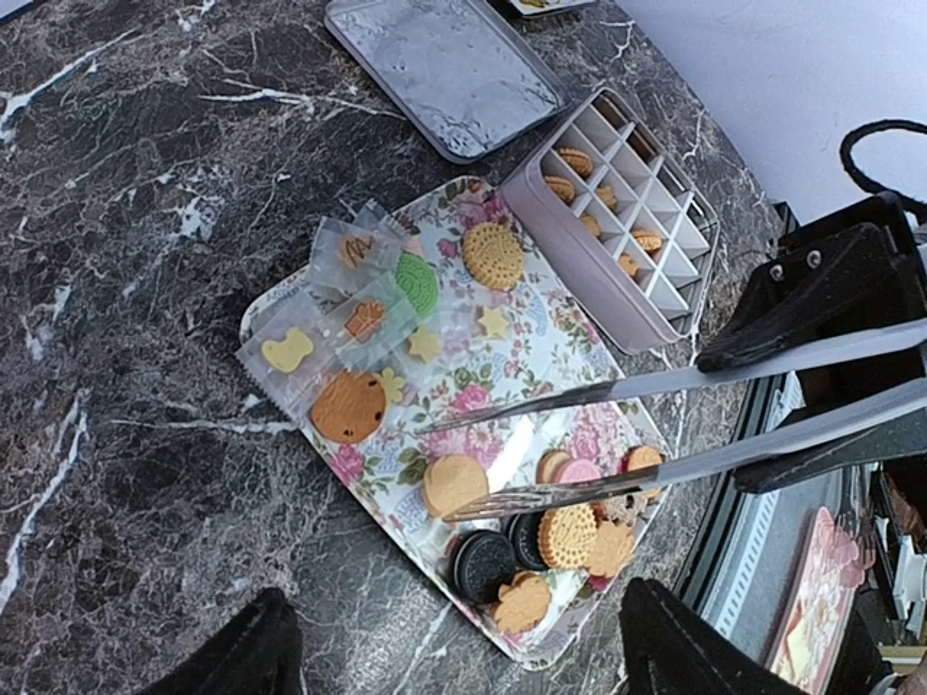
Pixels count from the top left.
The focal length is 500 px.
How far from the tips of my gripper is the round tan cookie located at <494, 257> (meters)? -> The round tan cookie located at <494, 257> lies roughly 0.275 m from the fingertips.
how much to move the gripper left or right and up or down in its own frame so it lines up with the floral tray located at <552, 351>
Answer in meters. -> Aligning the claw with the floral tray located at <552, 351> in the gripper's frame takes 0.070 m right and 0.059 m down.
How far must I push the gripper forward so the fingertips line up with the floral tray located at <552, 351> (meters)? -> Moving straight along its axis, the tool tip reaches the level of the floral tray located at <552, 351> after 0.265 m.
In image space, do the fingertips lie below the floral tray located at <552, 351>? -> Yes.
